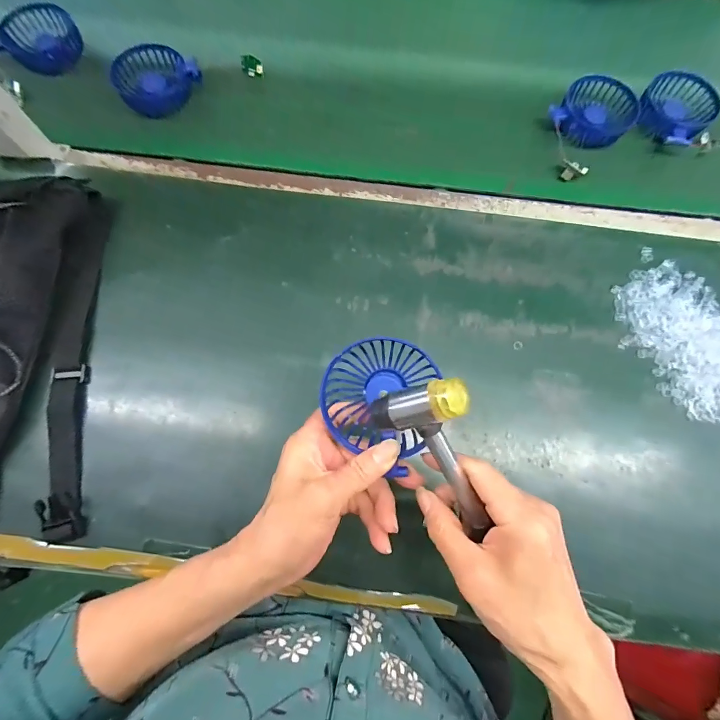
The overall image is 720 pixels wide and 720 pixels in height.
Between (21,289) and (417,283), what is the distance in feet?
1.309

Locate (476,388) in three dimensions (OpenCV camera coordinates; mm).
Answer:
(119, 29, 380)

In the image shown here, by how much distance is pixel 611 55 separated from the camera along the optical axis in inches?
24.95

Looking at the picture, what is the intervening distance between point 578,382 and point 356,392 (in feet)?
0.802

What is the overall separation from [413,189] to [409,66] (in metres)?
0.440

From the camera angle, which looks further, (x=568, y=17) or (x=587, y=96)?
(x=568, y=17)

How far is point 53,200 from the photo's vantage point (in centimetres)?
37.5

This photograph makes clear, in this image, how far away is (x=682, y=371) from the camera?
14.82 inches

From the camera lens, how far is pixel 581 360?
390 millimetres

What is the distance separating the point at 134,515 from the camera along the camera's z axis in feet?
1.103

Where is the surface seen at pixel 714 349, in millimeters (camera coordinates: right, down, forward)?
(359, -11, 377)

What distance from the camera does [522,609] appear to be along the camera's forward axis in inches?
7.88

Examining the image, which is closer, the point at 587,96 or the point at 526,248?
the point at 526,248

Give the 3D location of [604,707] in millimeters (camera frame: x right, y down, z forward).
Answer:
(132, 188, 202)

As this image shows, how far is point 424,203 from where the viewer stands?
1.441ft

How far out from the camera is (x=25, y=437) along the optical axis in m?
0.366

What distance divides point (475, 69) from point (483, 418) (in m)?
0.699

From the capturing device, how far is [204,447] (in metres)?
0.356

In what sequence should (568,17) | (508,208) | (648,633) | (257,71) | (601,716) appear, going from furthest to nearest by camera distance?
(568,17) > (257,71) > (508,208) > (648,633) > (601,716)

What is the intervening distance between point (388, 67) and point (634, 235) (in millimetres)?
543

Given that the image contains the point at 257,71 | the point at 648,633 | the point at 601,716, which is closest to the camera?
the point at 601,716

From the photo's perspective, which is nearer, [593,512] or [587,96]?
[593,512]

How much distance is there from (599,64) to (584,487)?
0.725 metres
